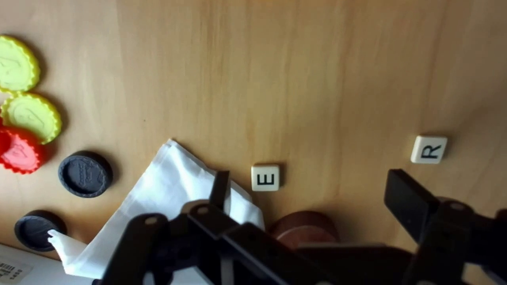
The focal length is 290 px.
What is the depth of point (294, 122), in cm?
18.3
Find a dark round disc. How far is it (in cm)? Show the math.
Location: (85, 171)
Endpoints: (68, 156), (103, 191)
Size in the image = √((103 − 68)² + (191 − 156)²) = 49 px
True size ≈ 3.0 cm
Distance from the camera = focal length × true size ÷ size in the image = 290 × 3.0 ÷ 49 = 17.8 cm
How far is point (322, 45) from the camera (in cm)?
16.6
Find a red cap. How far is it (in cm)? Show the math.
Location: (21, 159)
Endpoints: (6, 150), (42, 150)
Size in the image = 42 − 6 = 36 px
True size ≈ 2.3 cm
Distance from the camera = focal length × true size ÷ size in the image = 290 × 2.3 ÷ 36 = 18.5 cm
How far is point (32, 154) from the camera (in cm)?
18.2
